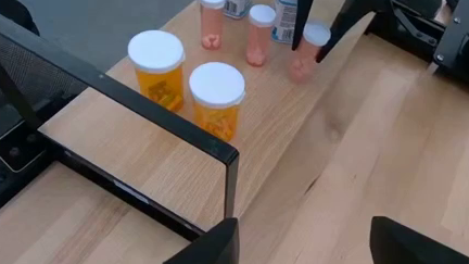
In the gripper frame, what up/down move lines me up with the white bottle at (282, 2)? Move 9.7 centimetres up.
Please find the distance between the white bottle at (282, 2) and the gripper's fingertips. 34.0 centimetres, roughly.
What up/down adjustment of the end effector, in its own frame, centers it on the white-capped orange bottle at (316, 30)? Go 6.6 centimetres up.
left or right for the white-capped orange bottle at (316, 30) That's right.
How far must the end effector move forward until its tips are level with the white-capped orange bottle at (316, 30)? 26.7 centimetres in the pointing direction.
